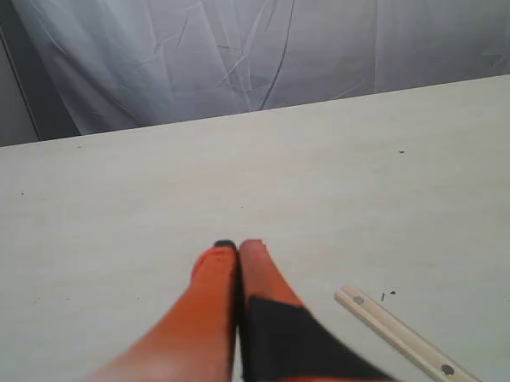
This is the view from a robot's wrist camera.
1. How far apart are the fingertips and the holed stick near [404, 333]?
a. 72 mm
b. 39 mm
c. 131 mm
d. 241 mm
d
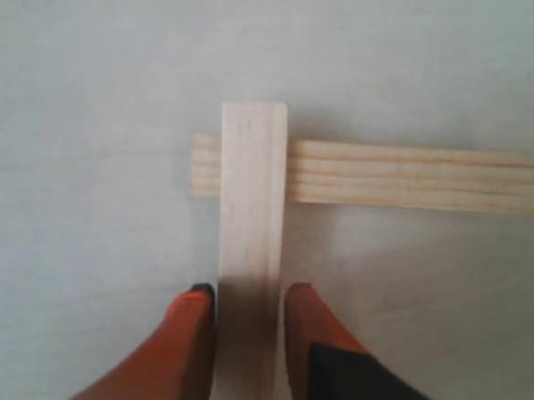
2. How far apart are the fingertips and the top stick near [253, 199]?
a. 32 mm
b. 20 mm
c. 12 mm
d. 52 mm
a
